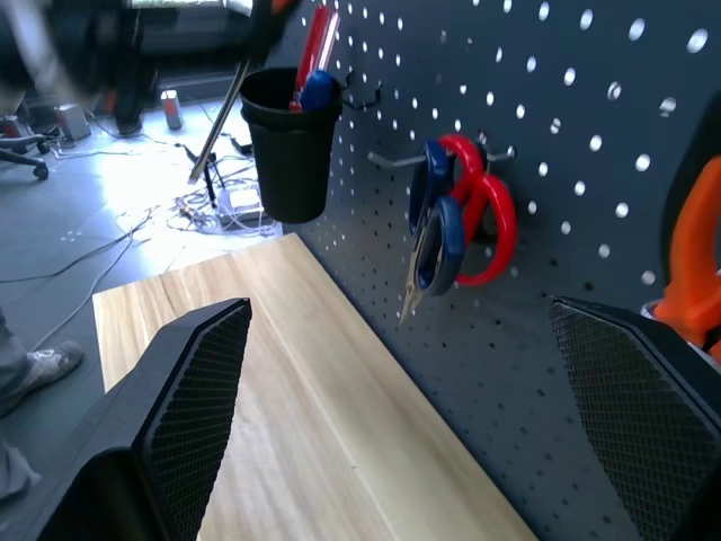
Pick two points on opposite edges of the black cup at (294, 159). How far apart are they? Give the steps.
Actual span ≈ 13.2 cm
Edges: (289, 67), (299, 223)
Span in pixels = √((299 − 289)² + (223 − 67)²) = 156 px
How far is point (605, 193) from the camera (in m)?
0.203
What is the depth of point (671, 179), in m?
0.177
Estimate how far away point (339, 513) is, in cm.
36.8
